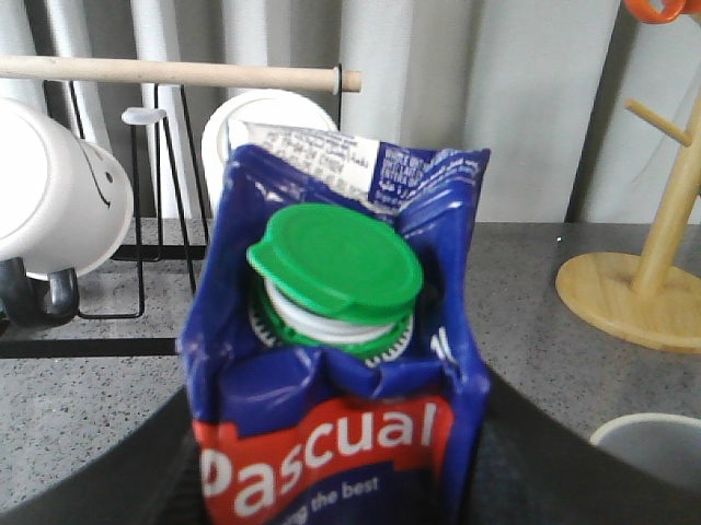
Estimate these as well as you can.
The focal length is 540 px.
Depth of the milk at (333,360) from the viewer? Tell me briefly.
The distance between the lens and the milk at (333,360) is 79 mm.
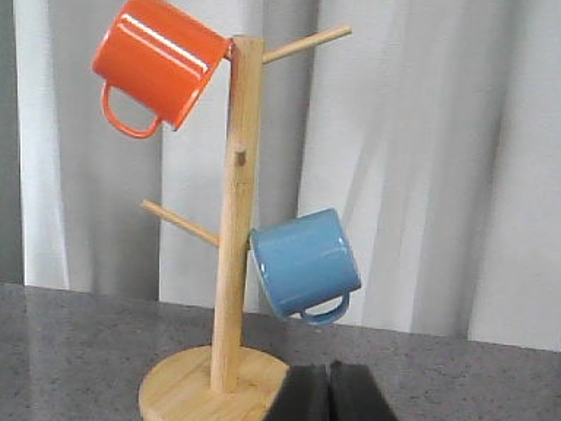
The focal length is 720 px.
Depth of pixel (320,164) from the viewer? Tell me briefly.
The distance between the lens and pixel (320,164) is 664 mm.
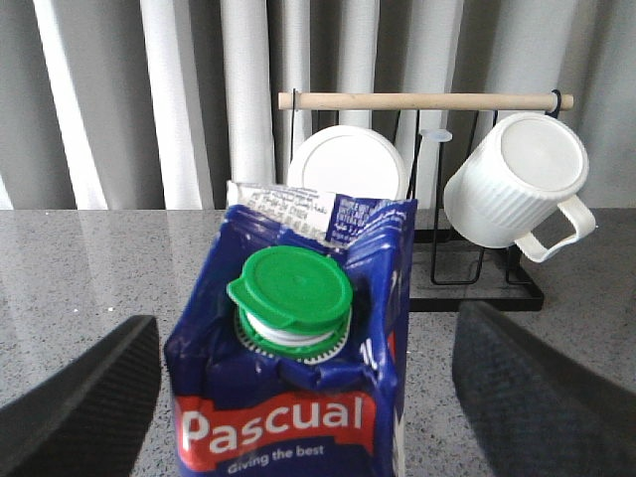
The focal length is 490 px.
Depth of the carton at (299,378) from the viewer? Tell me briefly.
The distance between the lens and the carton at (299,378) is 122 mm.
